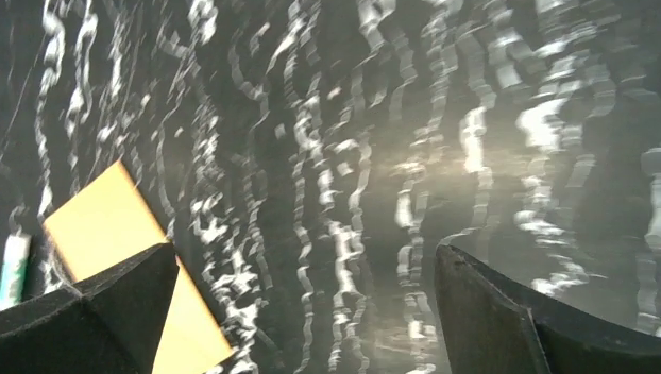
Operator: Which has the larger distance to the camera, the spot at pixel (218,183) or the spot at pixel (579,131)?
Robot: spot at pixel (218,183)
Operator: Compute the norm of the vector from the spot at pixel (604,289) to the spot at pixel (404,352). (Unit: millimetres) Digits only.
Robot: 169
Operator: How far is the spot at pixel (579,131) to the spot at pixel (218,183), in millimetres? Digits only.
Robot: 315
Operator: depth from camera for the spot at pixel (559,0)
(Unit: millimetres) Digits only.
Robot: 374
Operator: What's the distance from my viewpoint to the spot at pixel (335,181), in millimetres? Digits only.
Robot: 411
